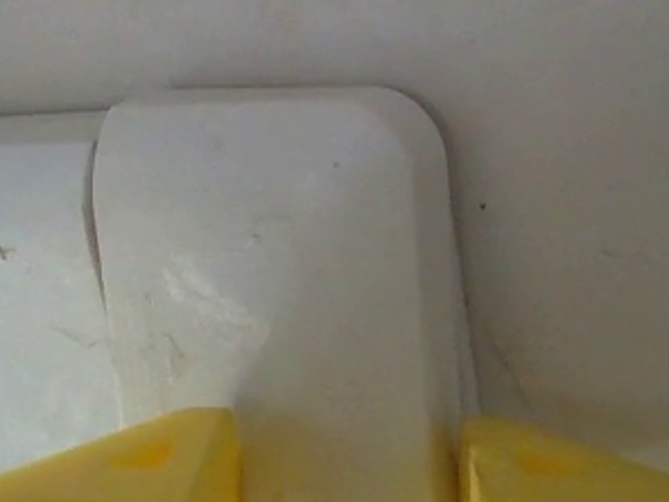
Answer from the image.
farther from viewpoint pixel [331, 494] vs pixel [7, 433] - Pixel [7, 433].
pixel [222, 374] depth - 10 centimeters.
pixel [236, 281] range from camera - 9 centimeters.
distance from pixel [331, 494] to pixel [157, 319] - 3 centimeters.
